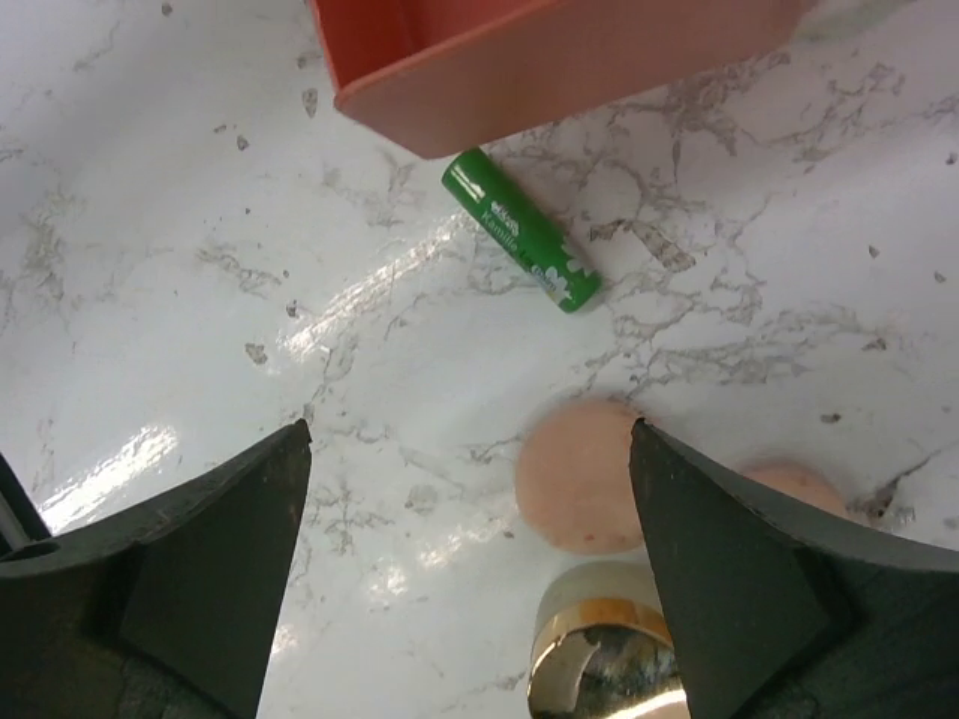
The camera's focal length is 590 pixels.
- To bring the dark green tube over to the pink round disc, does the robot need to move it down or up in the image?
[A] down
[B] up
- [A] down
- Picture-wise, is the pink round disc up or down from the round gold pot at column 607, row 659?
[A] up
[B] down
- [A] up
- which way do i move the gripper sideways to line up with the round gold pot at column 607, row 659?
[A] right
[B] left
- [A] right
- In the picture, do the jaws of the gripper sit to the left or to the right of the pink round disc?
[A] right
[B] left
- [B] left
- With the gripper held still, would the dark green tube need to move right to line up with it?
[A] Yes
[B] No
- [B] No
